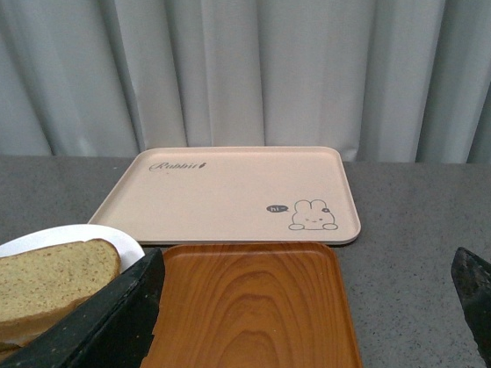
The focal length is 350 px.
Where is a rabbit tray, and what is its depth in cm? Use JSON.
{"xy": [229, 192], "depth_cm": 56.7}
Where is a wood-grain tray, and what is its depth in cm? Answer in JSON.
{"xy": [245, 313], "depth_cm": 36.7}
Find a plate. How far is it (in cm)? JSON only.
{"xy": [70, 234], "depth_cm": 43.9}
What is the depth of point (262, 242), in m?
0.45
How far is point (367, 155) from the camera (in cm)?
68.2
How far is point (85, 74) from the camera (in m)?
0.59
